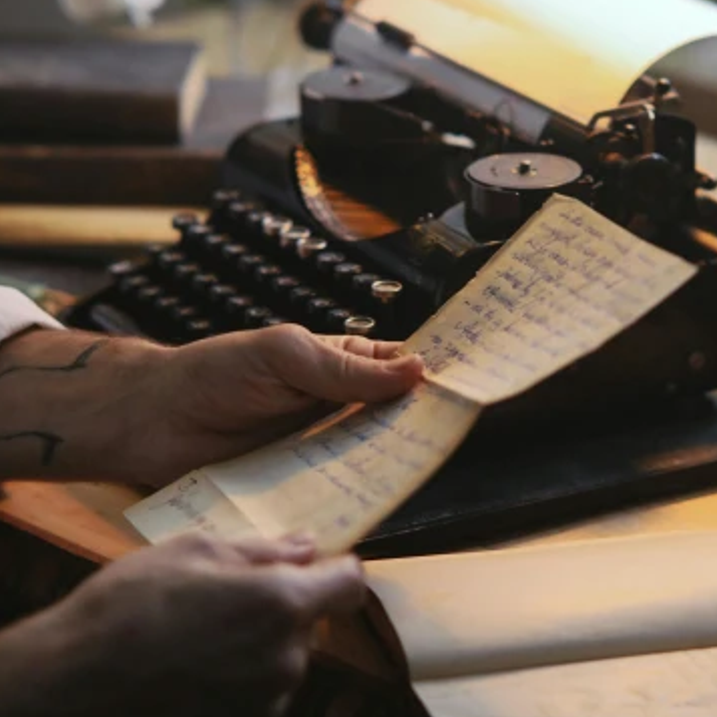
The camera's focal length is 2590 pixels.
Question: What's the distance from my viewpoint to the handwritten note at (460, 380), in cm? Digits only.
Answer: 107.7

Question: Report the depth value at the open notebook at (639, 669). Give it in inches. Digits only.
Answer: 40.4

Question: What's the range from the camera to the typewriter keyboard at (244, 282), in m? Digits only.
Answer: 1.348

